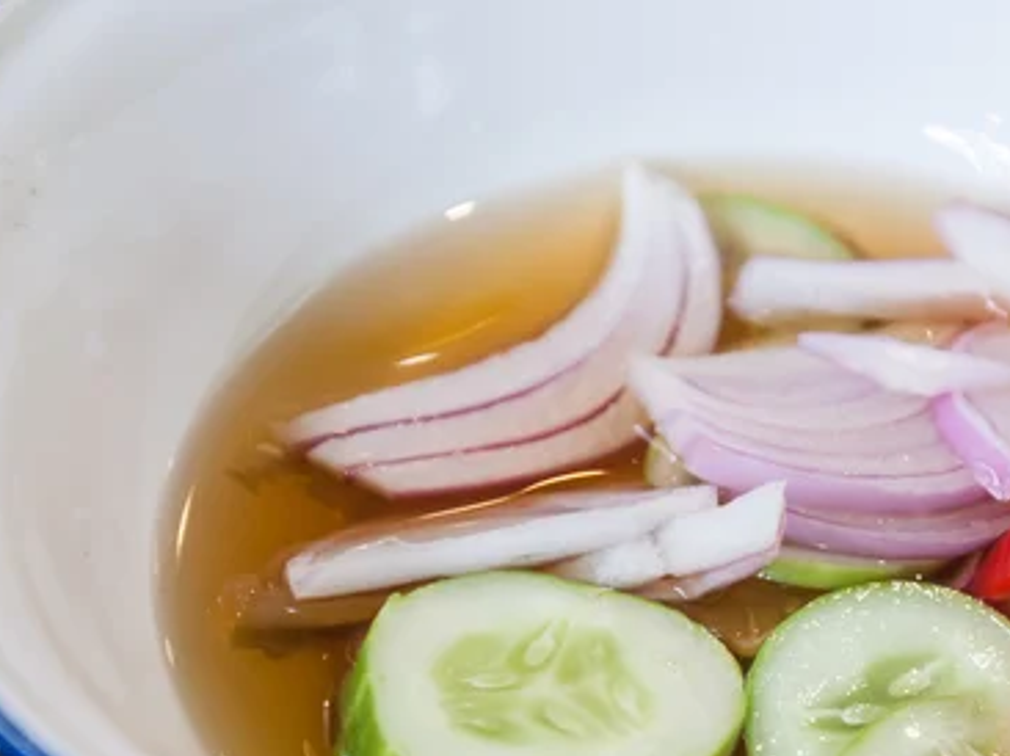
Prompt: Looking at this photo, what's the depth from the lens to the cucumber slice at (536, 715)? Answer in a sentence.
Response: The camera is separated from the cucumber slice at (536, 715) by 223 millimeters.

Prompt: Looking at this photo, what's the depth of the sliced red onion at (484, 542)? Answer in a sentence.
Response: The camera is separated from the sliced red onion at (484, 542) by 255 millimeters.

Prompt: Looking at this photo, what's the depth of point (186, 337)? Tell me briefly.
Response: The camera is separated from point (186, 337) by 280 millimeters.

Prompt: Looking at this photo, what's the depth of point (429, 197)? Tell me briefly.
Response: The camera is separated from point (429, 197) by 306 millimeters.

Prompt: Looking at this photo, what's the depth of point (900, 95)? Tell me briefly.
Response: The camera is separated from point (900, 95) by 310 millimeters.

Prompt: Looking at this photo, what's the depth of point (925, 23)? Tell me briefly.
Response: The camera is separated from point (925, 23) by 303 millimeters.

